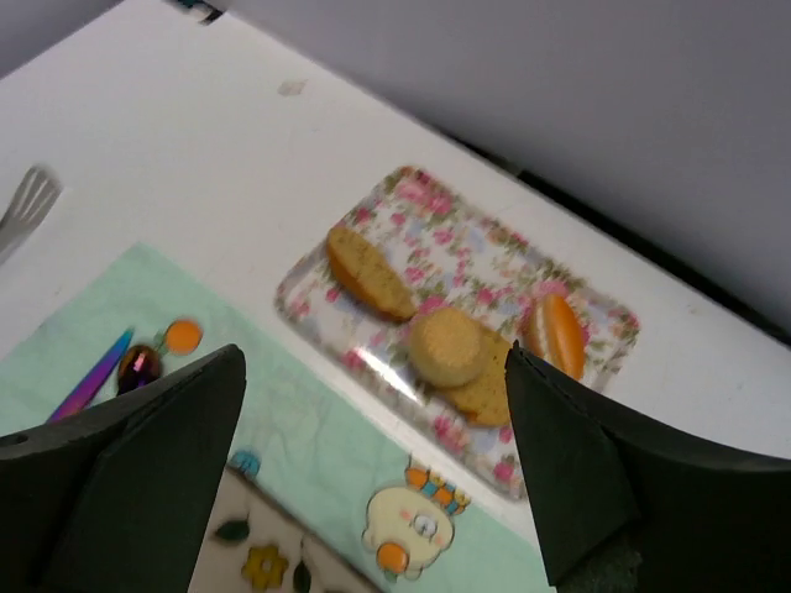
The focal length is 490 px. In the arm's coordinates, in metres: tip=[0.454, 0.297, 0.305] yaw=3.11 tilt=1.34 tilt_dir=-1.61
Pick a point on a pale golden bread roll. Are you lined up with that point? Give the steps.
Pale golden bread roll: at (446, 349)
Spot straight below the gripper: (370, 473)
Offset right in the picture ≈ 0.057 m
Offset up in the picture ≈ 0.087 m
Picture right, in the arm's axes = (cos(yaw), sin(yaw)) = (cos(3.11), sin(3.11)) = (-1.000, 0.032)
Picture up, in the arm's axes = (-sin(yaw), cos(yaw)) = (-0.032, -1.000)
Move = offset right × picture right + offset up × picture up = 0.057 × (-1.000, 0.032) + 0.087 × (-0.032, -1.000) = (-0.060, -0.085) m
Target = tip + move = (0.454, 0.297) + (-0.060, -0.085) = (0.394, 0.212) m
Distance to move = √((-0.060)² + (-0.085)²) = 0.104 m
Lined up (within 0.02 m)? 0.104 ≥ 0.02, so no
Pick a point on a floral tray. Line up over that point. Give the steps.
Floral tray: at (457, 256)
Spot straight below the gripper: (370, 473)
Offset right in the picture ≈ 0.081 m
Offset up in the picture ≈ 0.208 m
Picture right, in the arm's axes = (cos(yaw), sin(yaw)) = (cos(3.11), sin(3.11)) = (-1.000, 0.032)
Picture up, in the arm's axes = (-sin(yaw), cos(yaw)) = (-0.032, -1.000)
Move = offset right × picture right + offset up × picture up = 0.081 × (-1.000, 0.032) + 0.208 × (-0.032, -1.000) = (-0.088, -0.205) m
Target = tip + move = (0.454, 0.297) + (-0.088, -0.205) = (0.366, 0.092) m
Distance to move = √((-0.088)² + (-0.205)²) = 0.223 m
Lined up already (within 0.02 m)? 0.223 ≥ 0.02, so no
